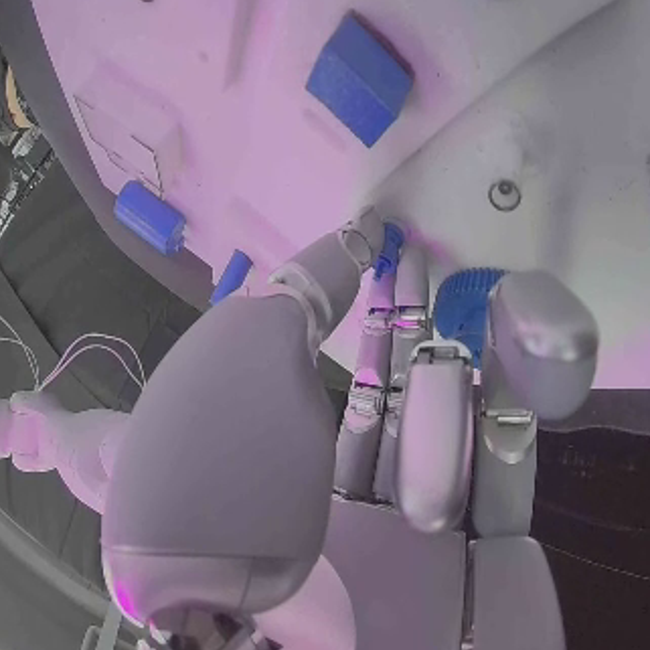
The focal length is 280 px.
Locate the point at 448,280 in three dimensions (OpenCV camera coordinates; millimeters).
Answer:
(54, -16, 114)

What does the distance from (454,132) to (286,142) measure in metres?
0.066

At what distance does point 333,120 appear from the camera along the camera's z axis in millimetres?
86

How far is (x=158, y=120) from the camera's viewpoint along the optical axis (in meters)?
0.119

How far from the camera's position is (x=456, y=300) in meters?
0.106

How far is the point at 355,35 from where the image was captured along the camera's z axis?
53 mm

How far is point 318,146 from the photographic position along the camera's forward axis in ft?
0.321

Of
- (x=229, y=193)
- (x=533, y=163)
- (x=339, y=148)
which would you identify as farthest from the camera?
(x=229, y=193)

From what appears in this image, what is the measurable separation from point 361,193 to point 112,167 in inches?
9.93

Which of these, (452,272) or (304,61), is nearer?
(304,61)

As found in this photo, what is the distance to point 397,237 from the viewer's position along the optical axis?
114 mm

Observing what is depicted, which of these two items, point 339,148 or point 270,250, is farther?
point 270,250

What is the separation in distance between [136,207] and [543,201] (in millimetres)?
274

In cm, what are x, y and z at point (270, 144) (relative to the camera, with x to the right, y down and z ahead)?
(-2.4, -6.3, 11.0)

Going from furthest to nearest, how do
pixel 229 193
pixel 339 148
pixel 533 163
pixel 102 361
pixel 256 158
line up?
pixel 102 361
pixel 229 193
pixel 256 158
pixel 339 148
pixel 533 163

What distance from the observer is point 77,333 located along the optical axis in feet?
3.116

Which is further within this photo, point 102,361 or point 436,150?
point 102,361

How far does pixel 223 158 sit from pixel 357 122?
0.101 m

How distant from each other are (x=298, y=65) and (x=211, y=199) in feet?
0.413

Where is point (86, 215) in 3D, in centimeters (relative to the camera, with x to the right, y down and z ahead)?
(-117.8, -44.9, 102.4)

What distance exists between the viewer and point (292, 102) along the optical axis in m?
0.087

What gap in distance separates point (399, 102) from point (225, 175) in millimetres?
119

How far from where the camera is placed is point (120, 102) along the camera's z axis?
107mm
